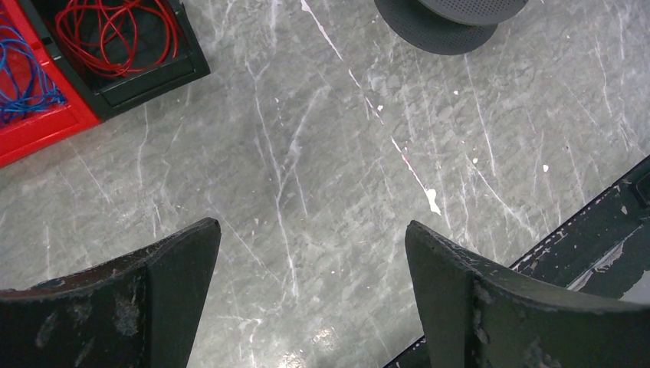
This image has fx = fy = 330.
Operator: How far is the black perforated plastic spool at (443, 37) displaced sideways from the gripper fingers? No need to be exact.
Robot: 16 cm to the right.
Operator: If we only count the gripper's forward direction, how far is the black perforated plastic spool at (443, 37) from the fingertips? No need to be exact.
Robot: 35 cm.
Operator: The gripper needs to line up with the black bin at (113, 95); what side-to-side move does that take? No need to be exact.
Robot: 20 cm to the left.
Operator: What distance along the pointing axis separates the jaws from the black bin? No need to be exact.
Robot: 19 cm.
